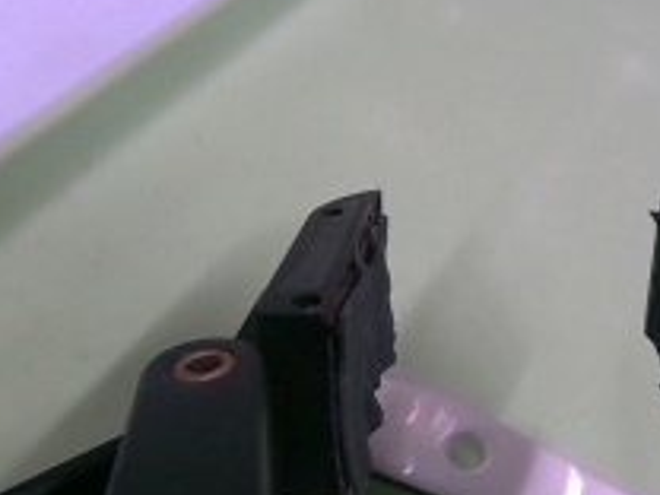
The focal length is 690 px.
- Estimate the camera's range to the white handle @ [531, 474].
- about 108 millimeters
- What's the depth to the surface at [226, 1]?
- about 147 millimeters
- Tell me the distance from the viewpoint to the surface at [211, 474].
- about 58 millimeters
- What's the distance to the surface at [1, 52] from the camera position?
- about 142 millimeters
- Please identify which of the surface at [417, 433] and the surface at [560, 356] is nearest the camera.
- the surface at [417, 433]
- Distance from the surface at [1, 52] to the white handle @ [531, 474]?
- about 124 millimeters
